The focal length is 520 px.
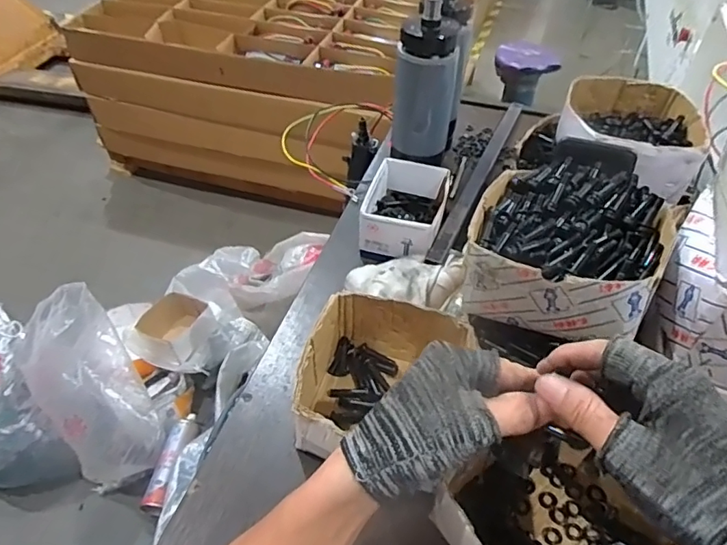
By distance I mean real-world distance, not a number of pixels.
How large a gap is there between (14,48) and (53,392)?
1.852 meters

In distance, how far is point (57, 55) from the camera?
2284 mm

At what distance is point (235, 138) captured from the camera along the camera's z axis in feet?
5.276

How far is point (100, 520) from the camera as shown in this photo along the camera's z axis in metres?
1.015

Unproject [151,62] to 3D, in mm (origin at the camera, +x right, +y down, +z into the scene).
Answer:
(-599, -595, 1466)

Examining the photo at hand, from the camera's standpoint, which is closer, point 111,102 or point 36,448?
point 36,448

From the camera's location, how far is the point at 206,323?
3.886 ft

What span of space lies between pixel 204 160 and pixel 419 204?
1194 millimetres

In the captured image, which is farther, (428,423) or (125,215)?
(125,215)

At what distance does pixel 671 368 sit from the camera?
0.275 meters

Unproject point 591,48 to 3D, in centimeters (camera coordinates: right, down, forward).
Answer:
(110.4, -108.6, 250.5)

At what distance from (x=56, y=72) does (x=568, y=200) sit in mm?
2499

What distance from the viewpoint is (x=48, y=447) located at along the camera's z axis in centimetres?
101.0

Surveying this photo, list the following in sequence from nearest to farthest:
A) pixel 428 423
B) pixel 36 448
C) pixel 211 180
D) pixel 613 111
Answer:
pixel 428 423 < pixel 613 111 < pixel 36 448 < pixel 211 180

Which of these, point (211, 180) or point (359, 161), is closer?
point (359, 161)

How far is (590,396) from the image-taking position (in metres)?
0.297

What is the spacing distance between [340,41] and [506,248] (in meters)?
1.179

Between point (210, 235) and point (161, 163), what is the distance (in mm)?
282

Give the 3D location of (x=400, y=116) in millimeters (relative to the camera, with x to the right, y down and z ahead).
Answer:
(47, -200, 662)

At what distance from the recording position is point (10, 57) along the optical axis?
6.868 feet

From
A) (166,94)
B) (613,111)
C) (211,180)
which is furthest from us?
(211,180)

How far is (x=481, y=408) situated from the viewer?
0.304m

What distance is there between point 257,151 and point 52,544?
3.693ft
